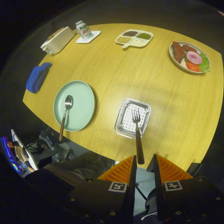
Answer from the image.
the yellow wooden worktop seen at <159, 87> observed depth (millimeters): 318
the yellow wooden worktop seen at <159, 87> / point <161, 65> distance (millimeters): 111
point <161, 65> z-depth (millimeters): 322
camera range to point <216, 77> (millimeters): 242
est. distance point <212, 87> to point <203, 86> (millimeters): 54
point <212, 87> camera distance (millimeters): 250
